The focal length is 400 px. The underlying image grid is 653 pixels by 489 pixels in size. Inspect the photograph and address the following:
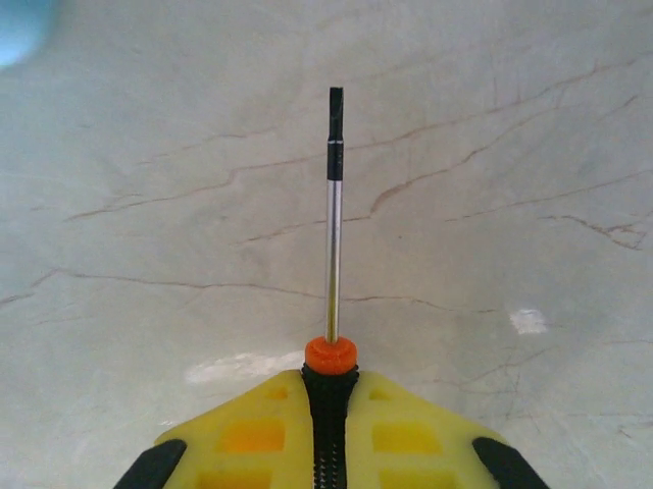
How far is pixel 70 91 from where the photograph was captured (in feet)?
0.32

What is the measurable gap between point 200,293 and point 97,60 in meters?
0.06

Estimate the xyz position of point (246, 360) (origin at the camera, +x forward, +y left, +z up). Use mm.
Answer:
(110, 21, -31)

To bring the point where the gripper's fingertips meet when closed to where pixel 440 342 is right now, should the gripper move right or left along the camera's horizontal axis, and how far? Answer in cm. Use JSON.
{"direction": "right", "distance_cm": 2.8}

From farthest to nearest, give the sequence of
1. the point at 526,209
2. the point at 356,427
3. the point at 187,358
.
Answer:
the point at 187,358, the point at 526,209, the point at 356,427

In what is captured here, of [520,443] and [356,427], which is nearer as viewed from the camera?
[356,427]

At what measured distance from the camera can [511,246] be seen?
0.296 ft

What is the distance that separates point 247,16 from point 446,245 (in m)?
0.07

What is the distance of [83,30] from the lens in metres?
0.09

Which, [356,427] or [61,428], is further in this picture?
[61,428]

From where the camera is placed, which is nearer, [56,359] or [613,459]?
[613,459]

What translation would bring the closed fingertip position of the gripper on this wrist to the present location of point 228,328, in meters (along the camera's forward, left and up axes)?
(0.015, 0.027, 0.013)

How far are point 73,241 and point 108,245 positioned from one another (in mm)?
11

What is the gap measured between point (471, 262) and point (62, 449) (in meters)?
0.14

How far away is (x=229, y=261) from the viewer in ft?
0.34

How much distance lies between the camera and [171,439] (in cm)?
6.3

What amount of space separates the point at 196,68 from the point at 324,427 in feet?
0.27

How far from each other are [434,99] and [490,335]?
57 millimetres

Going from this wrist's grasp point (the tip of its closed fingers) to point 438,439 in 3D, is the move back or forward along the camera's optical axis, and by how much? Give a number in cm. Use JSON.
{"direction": "back", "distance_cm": 2.6}

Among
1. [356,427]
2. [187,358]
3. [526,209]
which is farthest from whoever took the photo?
[187,358]

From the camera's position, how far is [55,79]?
96 mm

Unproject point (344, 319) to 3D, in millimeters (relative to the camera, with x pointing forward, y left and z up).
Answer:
(102, -6, -19)

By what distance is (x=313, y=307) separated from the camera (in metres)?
0.10

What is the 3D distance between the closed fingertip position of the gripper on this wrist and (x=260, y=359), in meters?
0.03

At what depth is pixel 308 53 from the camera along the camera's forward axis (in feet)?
0.28

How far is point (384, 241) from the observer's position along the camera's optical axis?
94mm

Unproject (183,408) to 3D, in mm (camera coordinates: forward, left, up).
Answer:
(118, 41, -48)
